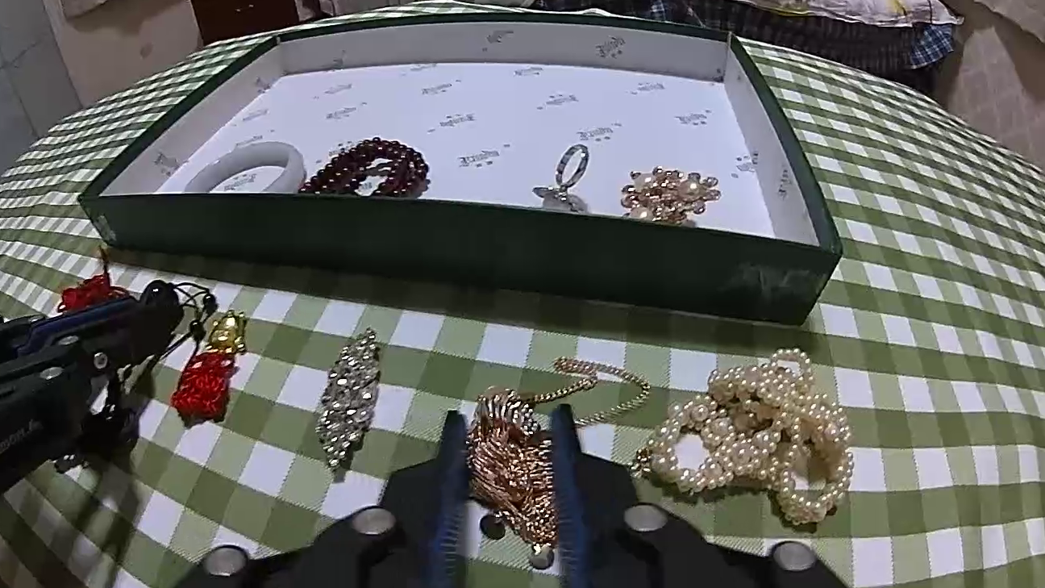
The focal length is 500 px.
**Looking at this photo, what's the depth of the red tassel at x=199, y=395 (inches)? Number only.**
5.2

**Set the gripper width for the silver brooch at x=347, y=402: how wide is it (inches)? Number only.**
0.6

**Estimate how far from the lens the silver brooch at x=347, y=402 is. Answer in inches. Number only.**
5.1

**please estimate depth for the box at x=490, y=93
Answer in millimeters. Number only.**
268

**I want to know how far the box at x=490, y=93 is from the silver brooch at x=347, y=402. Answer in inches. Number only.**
8.1

